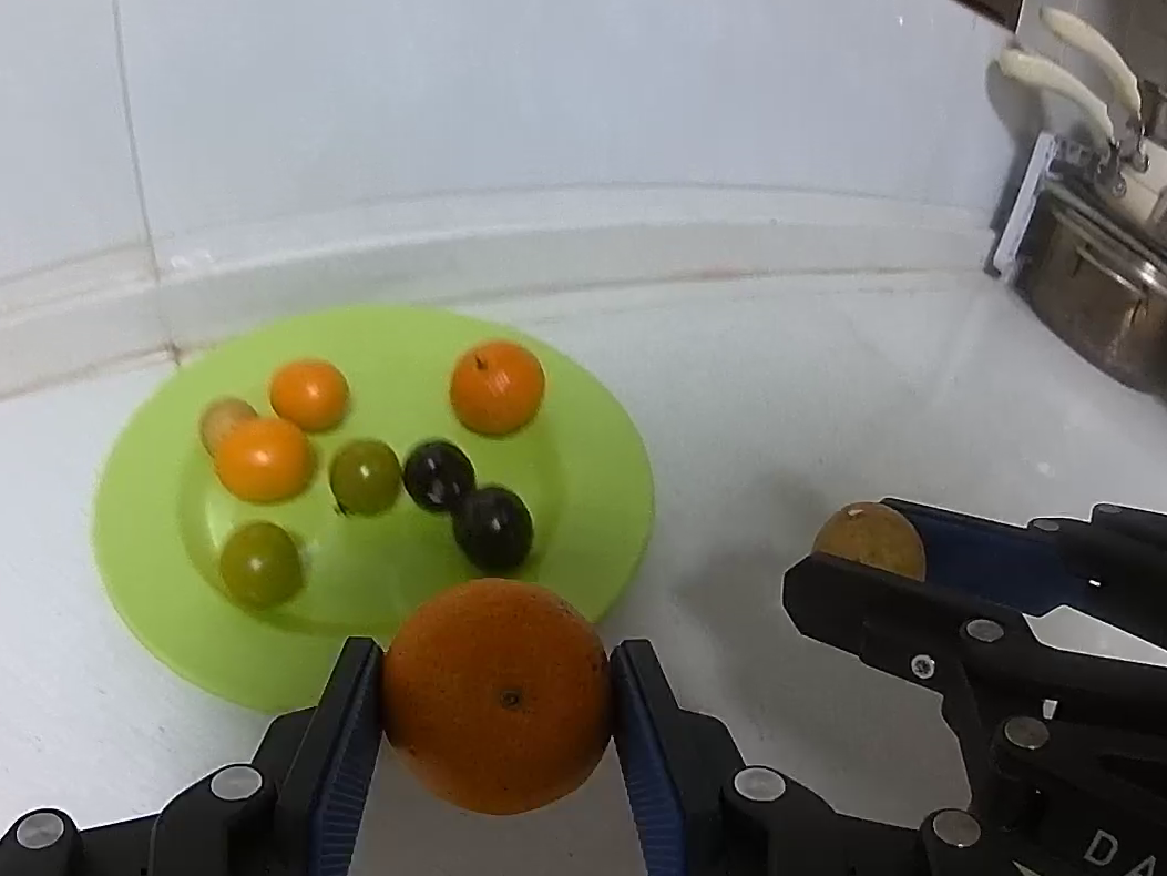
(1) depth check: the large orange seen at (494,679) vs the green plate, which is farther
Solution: the green plate
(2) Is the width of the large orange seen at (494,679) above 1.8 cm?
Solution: yes
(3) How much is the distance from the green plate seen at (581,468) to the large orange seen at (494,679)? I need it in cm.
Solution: roughly 17.5 cm
